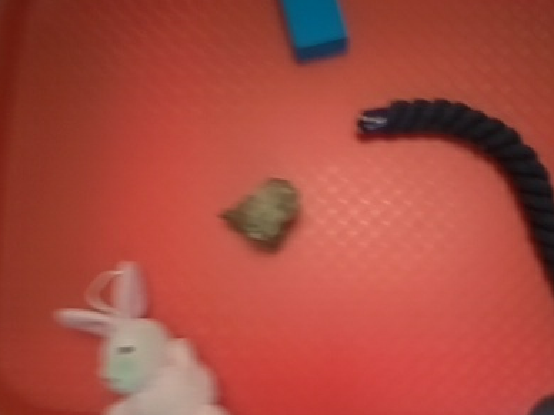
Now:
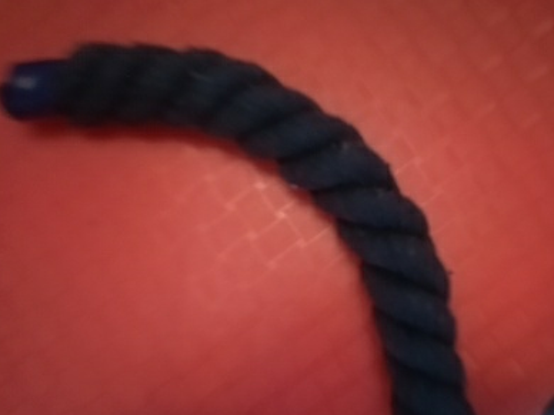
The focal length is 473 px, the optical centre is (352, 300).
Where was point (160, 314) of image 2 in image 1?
[431, 213]
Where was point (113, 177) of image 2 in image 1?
[403, 159]
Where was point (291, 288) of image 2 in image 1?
[483, 195]
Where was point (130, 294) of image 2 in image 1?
[418, 206]
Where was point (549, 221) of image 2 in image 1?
out of view
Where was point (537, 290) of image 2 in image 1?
out of view
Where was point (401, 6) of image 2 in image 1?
[507, 74]
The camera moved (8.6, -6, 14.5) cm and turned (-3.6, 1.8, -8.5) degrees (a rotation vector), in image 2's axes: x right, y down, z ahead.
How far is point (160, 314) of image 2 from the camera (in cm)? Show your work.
Same point in image 1: (431, 213)
Lens distortion: small
Without the rotation = (431, 213) rotated by (3.6, -1.8, 8.5) degrees = (431, 194)
Parallax in x = 431 - 160 = 271 px
Pixels from centre = 431 - 352 = 79 px
Depth = (focal length × move right - pixels from centre × move ahead) / parallax = (473 × 8.6 - 79 × 14.5) / 271 = (4067.8 - 1145.5) / 271 = 2922.3 / 271 = 10.8 cm
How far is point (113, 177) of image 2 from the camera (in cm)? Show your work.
Same point in image 1: (403, 159)
Lens distortion: too large to triangulate
Estimated depth ≈ 10.4 cm
